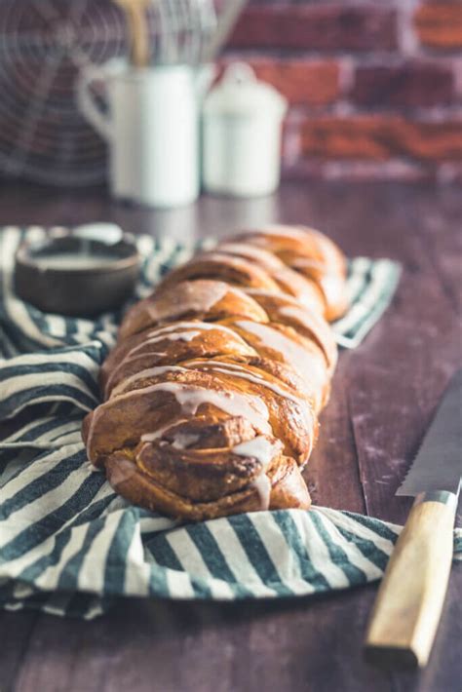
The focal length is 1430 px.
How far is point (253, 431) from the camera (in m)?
0.877
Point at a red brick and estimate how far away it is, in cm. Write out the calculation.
Location: (318, 26)
Opposite edges: (236, 26), (396, 26)
Apparent span = 396 - 236 = 160 px
Real span ~ 17.1 cm
Distance = focal length * real span / apparent span = 1430 * 17.1 / 160 = 152.8 cm
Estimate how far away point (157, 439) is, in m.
0.873
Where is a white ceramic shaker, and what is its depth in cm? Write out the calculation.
Location: (242, 134)
Opposite edges: (241, 196), (244, 63)
Apparent span = sqrt((244 - 241)**2 + (196 - 63)**2) = 133 px
Real span ~ 13.4 cm
Distance = focal length * real span / apparent span = 1430 * 13.4 / 133 = 144.1 cm
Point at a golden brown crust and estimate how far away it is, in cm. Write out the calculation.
Location: (222, 379)
Opposite edges: (149, 508), (310, 230)
Apparent span = sqrt((310 - 149)**2 + (508 - 230)**2) = 321 px
Real span ~ 20.5 cm
Distance = focal length * real span / apparent span = 1430 * 20.5 / 321 = 91.3 cm
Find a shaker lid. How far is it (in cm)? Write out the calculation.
Location: (244, 95)
Opposite edges: (211, 91), (286, 100)
Apparent span = sqrt((286 - 211)**2 + (100 - 91)**2) = 76 px
Real span ~ 7.5 cm
Distance = focal length * real span / apparent span = 1430 * 7.5 / 76 = 141.1 cm
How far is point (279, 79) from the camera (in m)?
1.550
